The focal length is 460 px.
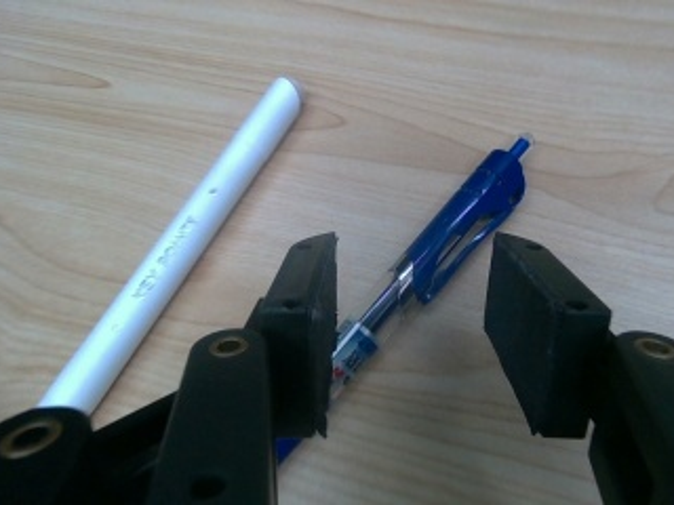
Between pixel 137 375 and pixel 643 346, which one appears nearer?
pixel 643 346

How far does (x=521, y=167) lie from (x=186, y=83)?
127 millimetres

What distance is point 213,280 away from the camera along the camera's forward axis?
0.472ft

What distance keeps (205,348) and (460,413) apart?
7.4 cm

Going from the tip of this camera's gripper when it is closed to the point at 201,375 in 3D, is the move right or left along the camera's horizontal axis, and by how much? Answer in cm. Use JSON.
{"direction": "left", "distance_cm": 3.5}

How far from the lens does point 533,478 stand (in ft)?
0.353

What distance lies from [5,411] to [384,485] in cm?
11.3

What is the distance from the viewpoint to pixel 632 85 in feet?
0.467

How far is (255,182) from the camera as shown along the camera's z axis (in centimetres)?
15.5

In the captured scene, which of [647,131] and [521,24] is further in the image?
[521,24]

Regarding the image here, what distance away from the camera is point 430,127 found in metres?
0.150

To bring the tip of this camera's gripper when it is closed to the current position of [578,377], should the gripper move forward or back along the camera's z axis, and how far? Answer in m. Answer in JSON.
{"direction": "back", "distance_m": 0.040}

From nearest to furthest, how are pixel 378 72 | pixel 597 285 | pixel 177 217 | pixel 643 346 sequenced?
pixel 643 346
pixel 597 285
pixel 177 217
pixel 378 72

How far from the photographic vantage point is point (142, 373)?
5.40 inches

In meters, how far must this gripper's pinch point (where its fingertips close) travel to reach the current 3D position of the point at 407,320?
0.021

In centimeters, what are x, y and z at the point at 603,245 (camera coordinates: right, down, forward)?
(7.6, -0.2, 12.5)

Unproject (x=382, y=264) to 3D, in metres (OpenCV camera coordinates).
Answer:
(0.014, 0.003, 0.136)

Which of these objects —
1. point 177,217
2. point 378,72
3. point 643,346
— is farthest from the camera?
point 378,72

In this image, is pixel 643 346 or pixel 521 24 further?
pixel 521 24

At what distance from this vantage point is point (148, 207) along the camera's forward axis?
159mm

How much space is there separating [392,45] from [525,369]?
13.1 cm

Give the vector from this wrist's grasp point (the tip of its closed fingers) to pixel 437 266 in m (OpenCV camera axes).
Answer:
(0.011, -0.003, 0.013)

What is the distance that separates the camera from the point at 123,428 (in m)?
0.067

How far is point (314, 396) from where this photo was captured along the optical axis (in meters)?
0.077

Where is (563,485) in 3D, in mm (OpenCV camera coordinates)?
(54, 56, 106)

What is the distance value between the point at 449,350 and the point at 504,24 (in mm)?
120

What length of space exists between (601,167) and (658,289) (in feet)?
0.131
